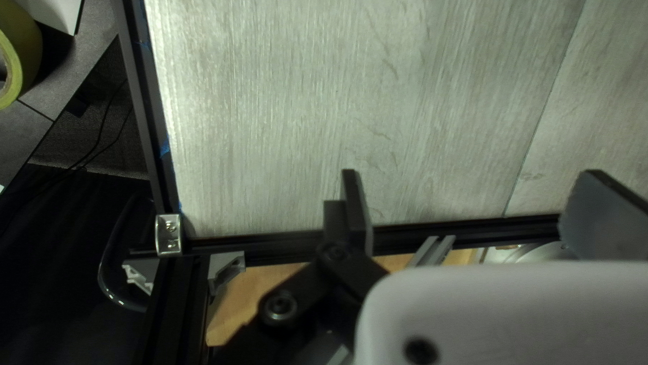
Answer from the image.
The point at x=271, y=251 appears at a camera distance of 0.32m.
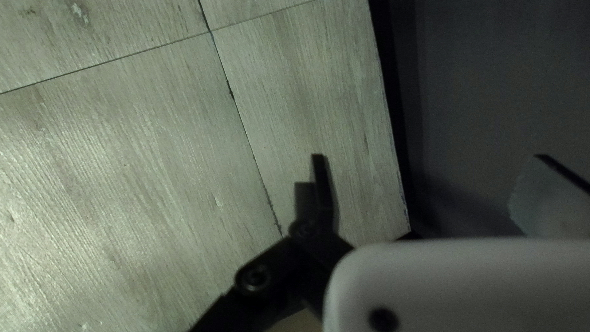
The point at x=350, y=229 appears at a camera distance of 0.41m.
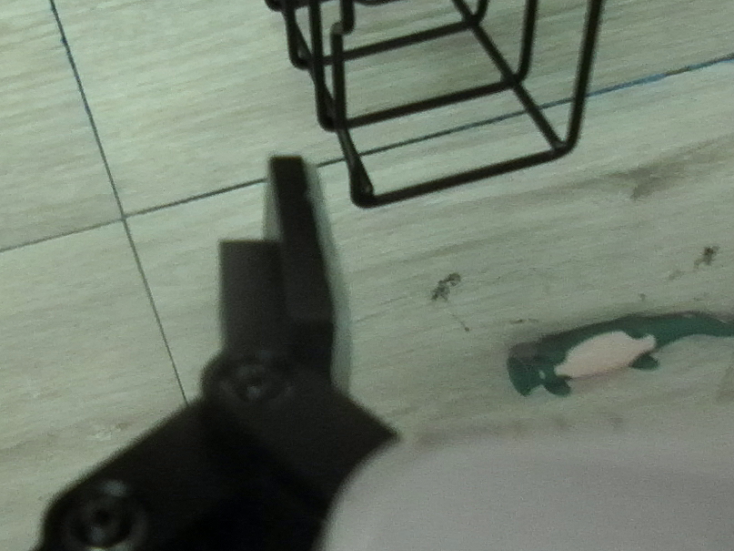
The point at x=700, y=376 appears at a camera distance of 0.62m.
